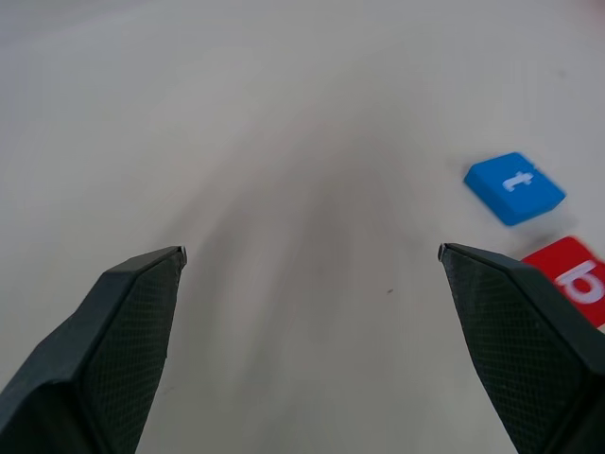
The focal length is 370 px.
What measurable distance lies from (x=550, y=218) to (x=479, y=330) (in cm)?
10.7

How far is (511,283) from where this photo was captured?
0.07m

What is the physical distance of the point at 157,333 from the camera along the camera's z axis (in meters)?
0.08

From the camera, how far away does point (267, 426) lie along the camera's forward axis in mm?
103

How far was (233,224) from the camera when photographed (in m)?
0.15

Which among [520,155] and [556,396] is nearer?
[556,396]

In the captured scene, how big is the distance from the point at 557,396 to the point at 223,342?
0.286 ft

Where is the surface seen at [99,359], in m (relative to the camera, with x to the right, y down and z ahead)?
(-0.031, 0.021, 0.058)

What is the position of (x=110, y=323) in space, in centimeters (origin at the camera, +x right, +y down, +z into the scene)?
(-3.1, 1.6, 6.2)

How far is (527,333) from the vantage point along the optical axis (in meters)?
0.07

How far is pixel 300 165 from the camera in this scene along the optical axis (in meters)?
0.17

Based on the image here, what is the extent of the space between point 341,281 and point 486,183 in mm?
79

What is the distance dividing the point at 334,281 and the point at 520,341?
0.237ft

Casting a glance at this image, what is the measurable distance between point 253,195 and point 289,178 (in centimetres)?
1.9

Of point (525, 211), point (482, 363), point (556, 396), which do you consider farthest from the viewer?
point (525, 211)

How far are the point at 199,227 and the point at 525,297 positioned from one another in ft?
0.36

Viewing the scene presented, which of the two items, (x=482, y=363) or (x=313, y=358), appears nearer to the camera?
(x=482, y=363)

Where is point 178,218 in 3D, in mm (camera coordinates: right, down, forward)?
(-46, -3, 145)

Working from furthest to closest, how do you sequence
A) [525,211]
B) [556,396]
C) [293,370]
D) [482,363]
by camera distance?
[525,211] > [293,370] > [482,363] > [556,396]

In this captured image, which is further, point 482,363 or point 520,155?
point 520,155

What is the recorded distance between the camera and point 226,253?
13.8 centimetres

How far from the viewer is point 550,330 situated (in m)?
0.06

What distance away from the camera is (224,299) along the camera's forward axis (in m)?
0.13
